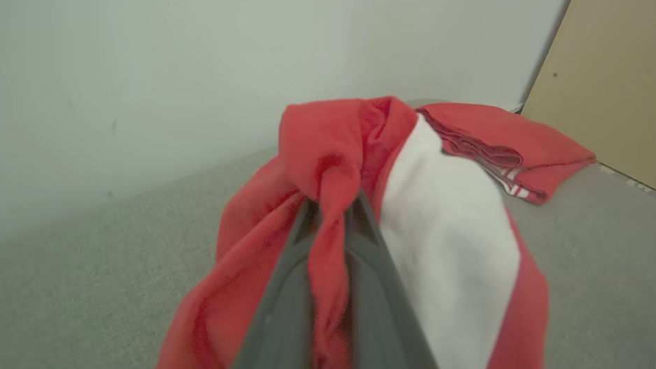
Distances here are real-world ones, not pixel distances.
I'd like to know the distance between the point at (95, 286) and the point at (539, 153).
45.1 centimetres
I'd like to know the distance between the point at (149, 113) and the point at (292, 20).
24.0 centimetres
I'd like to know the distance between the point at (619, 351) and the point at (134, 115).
53.3 centimetres
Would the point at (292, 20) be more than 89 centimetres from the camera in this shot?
no
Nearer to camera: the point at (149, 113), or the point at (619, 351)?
the point at (619, 351)
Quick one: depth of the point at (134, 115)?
41.9 centimetres
